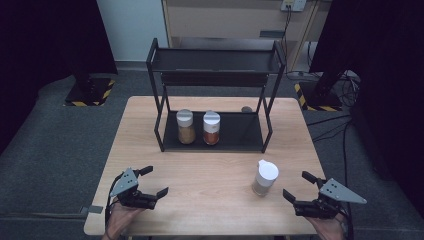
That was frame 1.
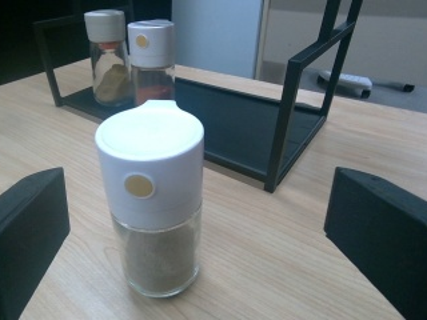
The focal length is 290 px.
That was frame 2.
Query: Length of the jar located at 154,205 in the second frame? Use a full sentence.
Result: In the real world, the longest dimension of the jar located at 154,205 in the second frame is about 5.2 inches.
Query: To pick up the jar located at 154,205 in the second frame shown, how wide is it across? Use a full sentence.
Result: Edge to edge, the jar located at 154,205 in the second frame shown spans 2.0 inches.
